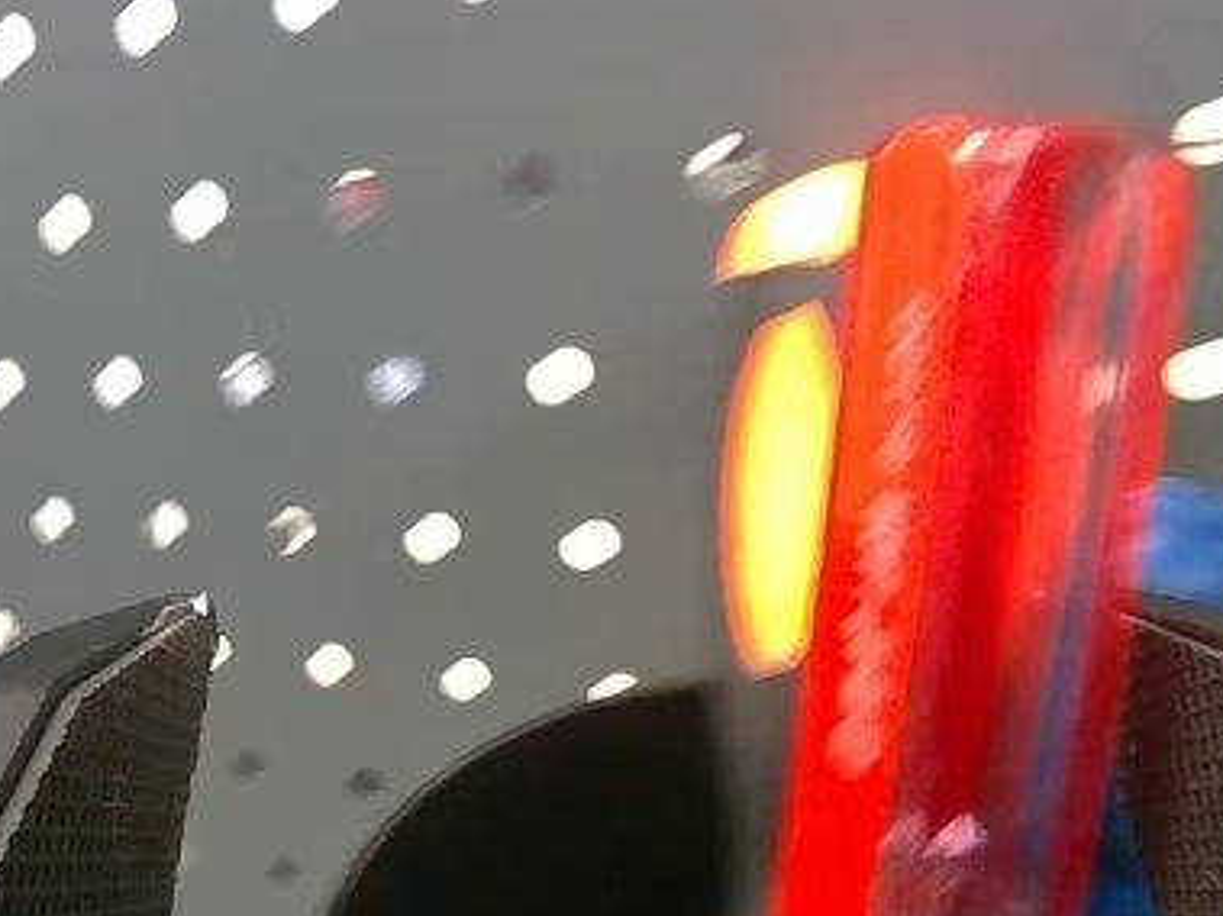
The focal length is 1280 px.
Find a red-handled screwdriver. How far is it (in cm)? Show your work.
Pixel: (953, 672)
Edges: (799, 681), (1119, 725)
Span in pixels = √((1119 − 799)² + (725 − 681)²) = 323 px
Physical span ≈ 2.2 cm
Depth = focal length × physical span / span in pixels = 1280 × 2.2 / 323 = 8.7 cm
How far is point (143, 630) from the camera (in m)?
0.09
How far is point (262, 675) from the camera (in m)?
0.19
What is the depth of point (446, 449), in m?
0.16
